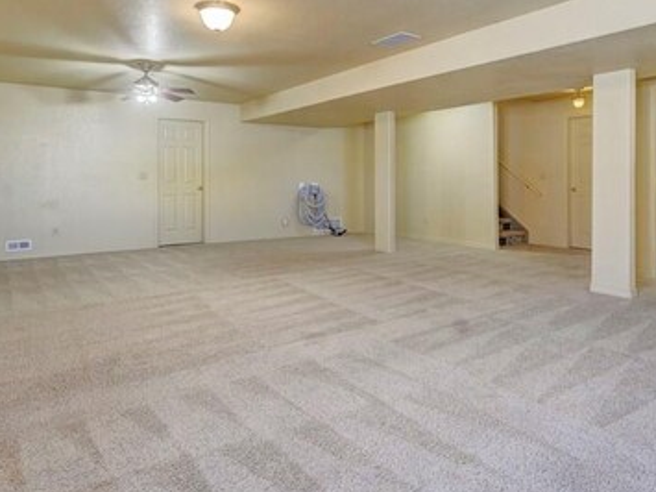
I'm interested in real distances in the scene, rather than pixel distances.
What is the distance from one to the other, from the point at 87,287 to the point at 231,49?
2938 mm

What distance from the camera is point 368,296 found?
470 centimetres

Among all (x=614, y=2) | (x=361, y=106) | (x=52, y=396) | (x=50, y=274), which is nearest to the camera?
(x=52, y=396)

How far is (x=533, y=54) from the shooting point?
386cm

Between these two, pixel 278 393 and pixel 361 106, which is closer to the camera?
pixel 278 393

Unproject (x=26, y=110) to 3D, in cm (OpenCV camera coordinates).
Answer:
(-430, -196, 649)

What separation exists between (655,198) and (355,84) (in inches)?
147

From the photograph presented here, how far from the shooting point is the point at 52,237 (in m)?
6.98

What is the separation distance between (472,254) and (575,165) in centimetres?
249

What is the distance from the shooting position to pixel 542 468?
2061 mm

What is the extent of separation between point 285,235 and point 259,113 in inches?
98.7

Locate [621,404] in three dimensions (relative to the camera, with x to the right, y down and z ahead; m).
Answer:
(1.50, 0.79, 2.60)

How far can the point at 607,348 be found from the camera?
133 inches

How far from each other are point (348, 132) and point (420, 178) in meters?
1.89

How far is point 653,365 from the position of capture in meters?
3.12

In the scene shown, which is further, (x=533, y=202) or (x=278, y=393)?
(x=533, y=202)

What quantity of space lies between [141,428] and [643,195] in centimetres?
578

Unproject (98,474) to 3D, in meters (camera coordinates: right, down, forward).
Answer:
(-0.91, 0.88, 1.99)

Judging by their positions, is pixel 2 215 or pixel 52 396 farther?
pixel 2 215

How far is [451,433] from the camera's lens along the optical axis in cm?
230

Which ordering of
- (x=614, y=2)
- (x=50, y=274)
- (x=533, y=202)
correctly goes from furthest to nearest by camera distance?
(x=533, y=202)
(x=50, y=274)
(x=614, y=2)

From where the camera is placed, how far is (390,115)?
738cm

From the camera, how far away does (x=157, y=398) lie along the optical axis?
2624 mm
